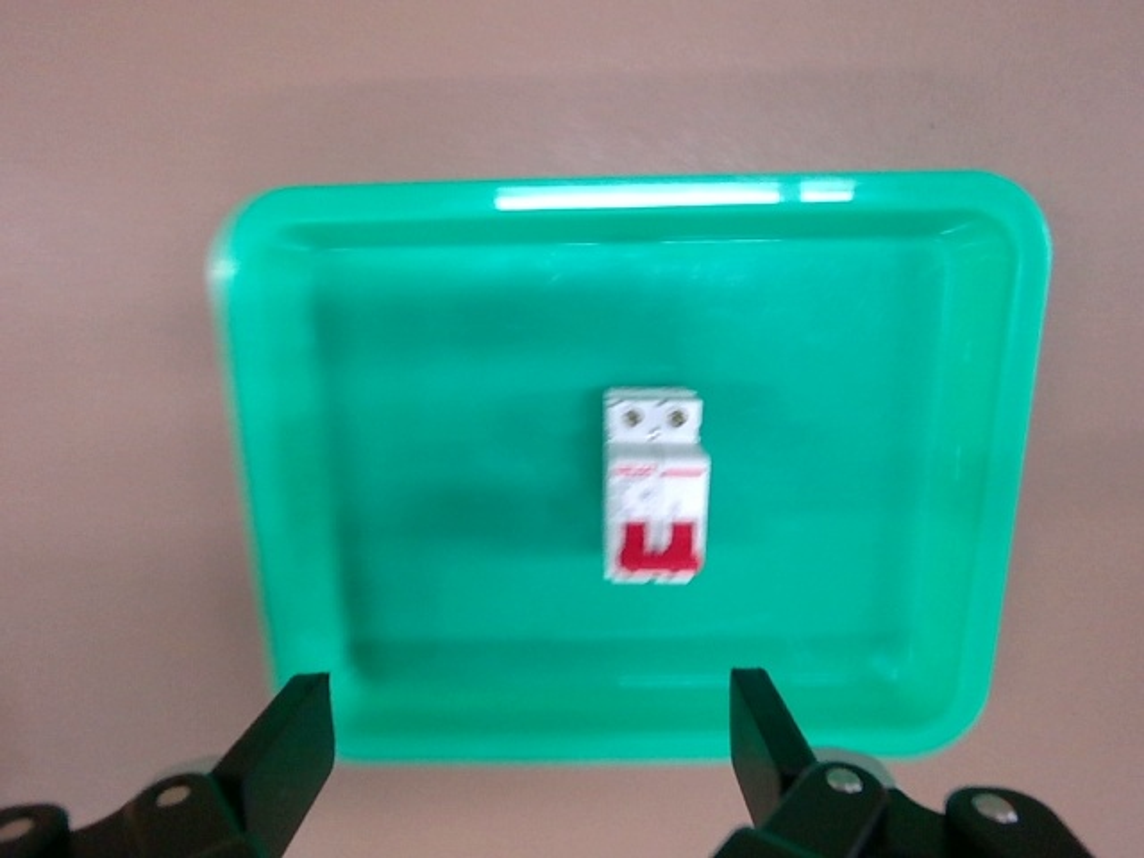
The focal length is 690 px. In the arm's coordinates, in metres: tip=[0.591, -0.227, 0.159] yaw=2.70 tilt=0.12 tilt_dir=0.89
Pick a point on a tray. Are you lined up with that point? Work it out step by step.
Tray: pixel (426, 338)
Spot straight below the gripper: (559, 477)
Gap right in the picture ≈ -0.058 m
Gap up in the picture ≈ 0.066 m
Picture right, in the arm's axes = (cos(yaw), sin(yaw)) = (cos(2.70), sin(2.70)) = (-0.904, 0.427)
Picture up, in the arm's axes = (-sin(yaw), cos(yaw)) = (-0.427, -0.904)
Move = gap right × picture right + gap up × picture up = -0.058 × (-0.904, 0.427) + 0.066 × (-0.427, -0.904) = (0.024, -0.084) m
Target = tip + move = (0.591, -0.227) + (0.024, -0.084) = (0.615, -0.311) m
Distance to move = √(0.024² + (-0.084)²) = 0.087 m
Lined up (within 0.02 m)? 0.087 ≥ 0.02, so no
